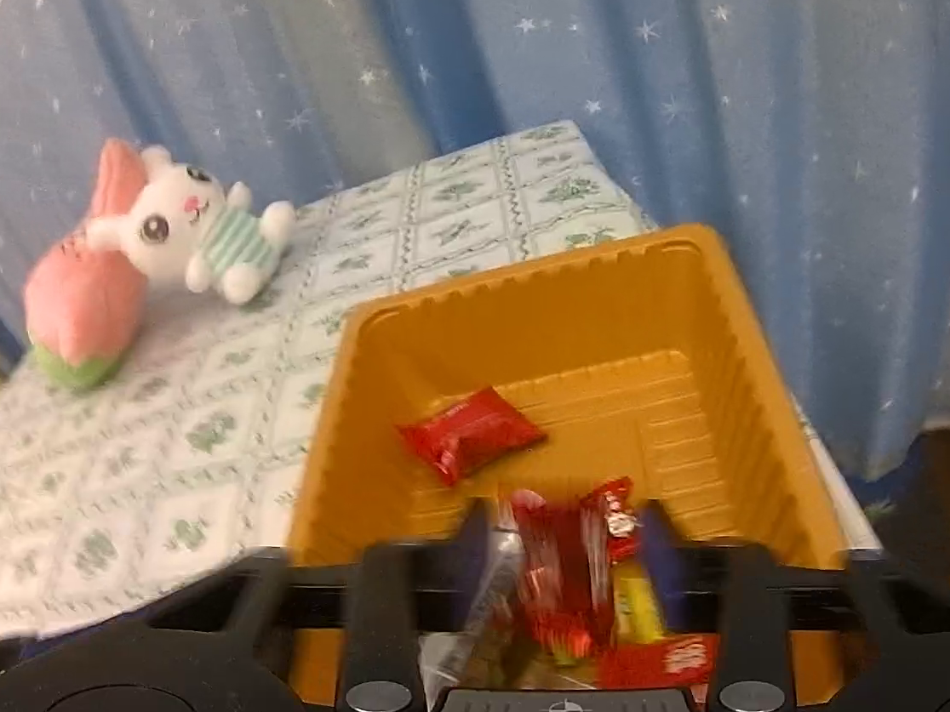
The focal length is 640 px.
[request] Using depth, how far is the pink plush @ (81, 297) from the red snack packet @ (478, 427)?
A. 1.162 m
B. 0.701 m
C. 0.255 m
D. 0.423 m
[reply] D. 0.423 m
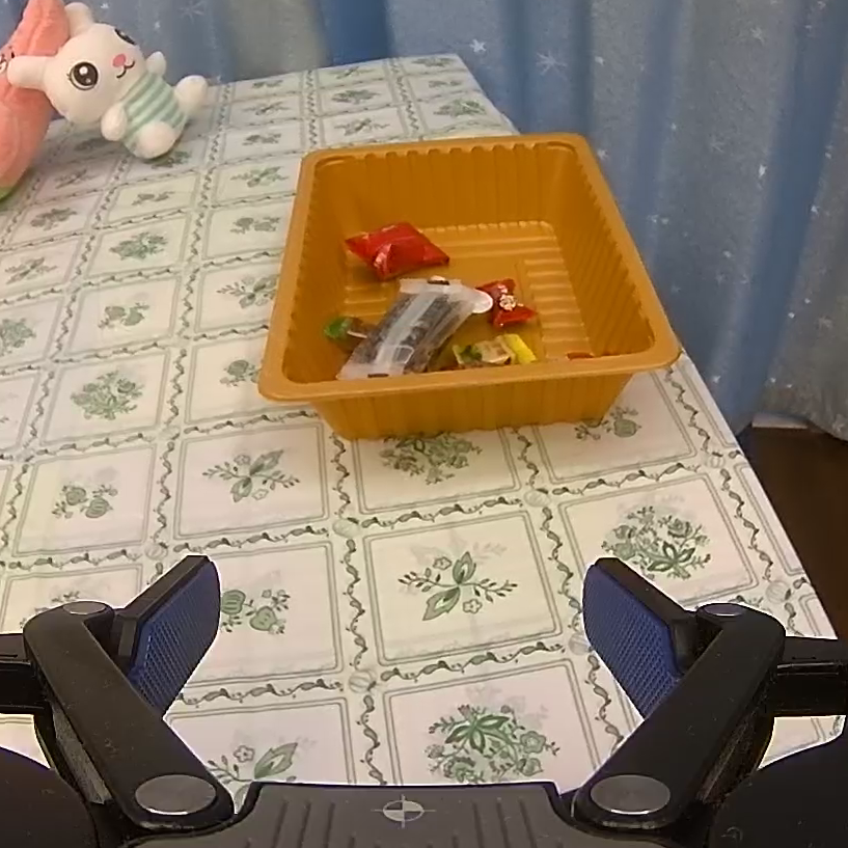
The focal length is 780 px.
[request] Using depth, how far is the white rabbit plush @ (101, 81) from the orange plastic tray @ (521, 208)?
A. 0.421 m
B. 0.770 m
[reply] A. 0.421 m
